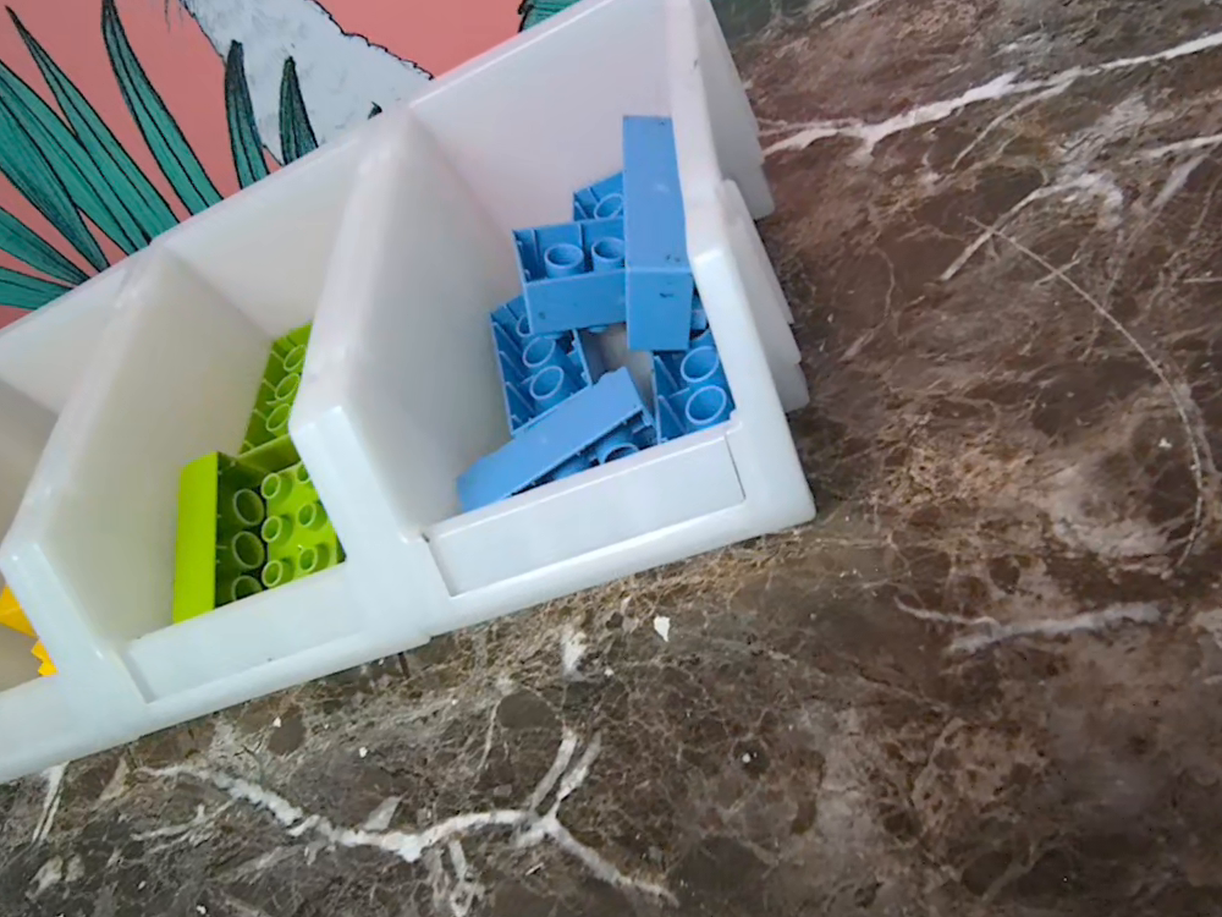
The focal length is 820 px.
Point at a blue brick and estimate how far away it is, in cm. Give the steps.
Location: (650, 149)
Endpoints: (655, 117), (660, 350)
Size in the image = √((660 − 655)² + (350 − 117)²) = 233 px
Real size ≈ 7.2 cm
Distance = focal length × real size / size in the image = 820 × 7.2 / 233 = 25.3 cm
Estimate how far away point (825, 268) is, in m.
0.29
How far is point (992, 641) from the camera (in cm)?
20.1
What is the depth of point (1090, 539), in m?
0.20
